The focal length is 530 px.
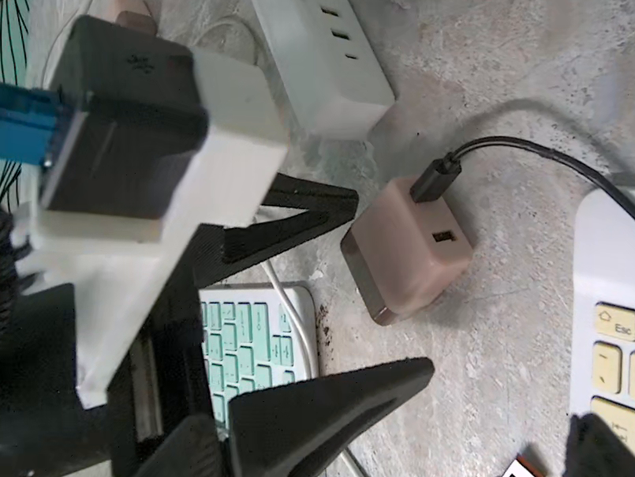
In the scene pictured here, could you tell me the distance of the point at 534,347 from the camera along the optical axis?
19.9cm

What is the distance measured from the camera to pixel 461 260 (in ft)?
0.684

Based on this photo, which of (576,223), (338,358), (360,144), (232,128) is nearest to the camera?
(232,128)

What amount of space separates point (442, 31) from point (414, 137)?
0.148ft

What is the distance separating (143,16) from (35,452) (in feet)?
1.061

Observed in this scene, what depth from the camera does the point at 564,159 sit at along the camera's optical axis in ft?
0.593

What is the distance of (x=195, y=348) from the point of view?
0.185 m

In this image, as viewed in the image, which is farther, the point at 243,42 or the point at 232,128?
the point at 243,42

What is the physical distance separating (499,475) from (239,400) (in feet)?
0.349

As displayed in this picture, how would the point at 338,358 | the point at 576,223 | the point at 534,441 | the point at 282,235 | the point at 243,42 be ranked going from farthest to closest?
the point at 243,42, the point at 338,358, the point at 282,235, the point at 534,441, the point at 576,223

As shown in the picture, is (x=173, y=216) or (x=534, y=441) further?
(x=534, y=441)

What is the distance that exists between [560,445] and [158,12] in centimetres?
38.2

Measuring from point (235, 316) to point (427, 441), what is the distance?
0.479 feet

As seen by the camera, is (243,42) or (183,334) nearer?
(183,334)

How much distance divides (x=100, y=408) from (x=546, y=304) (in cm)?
15.3

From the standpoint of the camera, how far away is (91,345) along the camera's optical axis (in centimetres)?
16.7

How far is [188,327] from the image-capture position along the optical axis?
0.611 ft

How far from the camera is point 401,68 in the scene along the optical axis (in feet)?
0.776

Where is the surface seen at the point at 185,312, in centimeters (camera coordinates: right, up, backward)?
(-4.2, -2.1, -18.8)

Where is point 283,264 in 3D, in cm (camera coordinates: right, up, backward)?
(-1.7, -1.1, -31.3)

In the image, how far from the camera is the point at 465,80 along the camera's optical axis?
21.1 cm

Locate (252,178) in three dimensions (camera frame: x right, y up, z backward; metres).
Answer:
(-0.016, 0.015, -0.140)

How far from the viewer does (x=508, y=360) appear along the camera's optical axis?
0.685 ft
